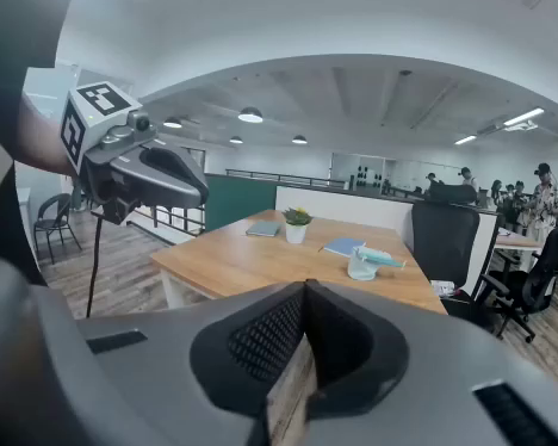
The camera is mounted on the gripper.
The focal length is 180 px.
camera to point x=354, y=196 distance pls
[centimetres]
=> around 122 centimetres
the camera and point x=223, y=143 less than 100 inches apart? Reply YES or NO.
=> NO
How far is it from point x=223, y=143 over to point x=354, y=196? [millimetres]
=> around 6150 millimetres
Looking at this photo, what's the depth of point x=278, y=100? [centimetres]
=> around 434 centimetres
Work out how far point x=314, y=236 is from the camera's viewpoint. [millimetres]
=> around 975 millimetres
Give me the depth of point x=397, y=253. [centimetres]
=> around 78 centimetres
